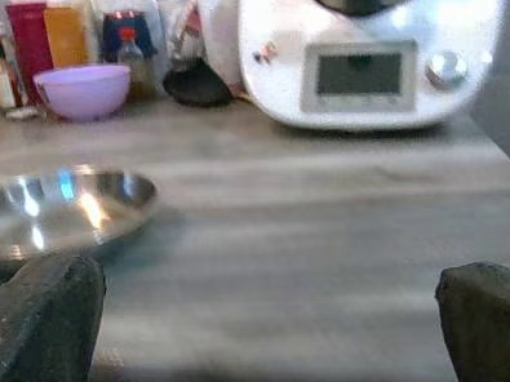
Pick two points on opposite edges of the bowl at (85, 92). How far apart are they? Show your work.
True size: about 12.2 cm
Endpoints: (41, 98), (128, 88)
Apparent size = sqrt((128 - 41)^2 + (98 - 88)^2) = 88 px
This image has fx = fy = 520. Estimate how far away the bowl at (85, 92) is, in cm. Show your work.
Depth = focal length * true size / apparent size = 520 * 12.2 / 88 = 72.1 cm
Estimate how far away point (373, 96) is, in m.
0.565
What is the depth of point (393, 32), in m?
0.580
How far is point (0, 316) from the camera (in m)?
0.072
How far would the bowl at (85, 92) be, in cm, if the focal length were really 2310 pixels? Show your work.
Depth = focal length * true size / apparent size = 2310 * 12.2 / 88 = 320.2 cm
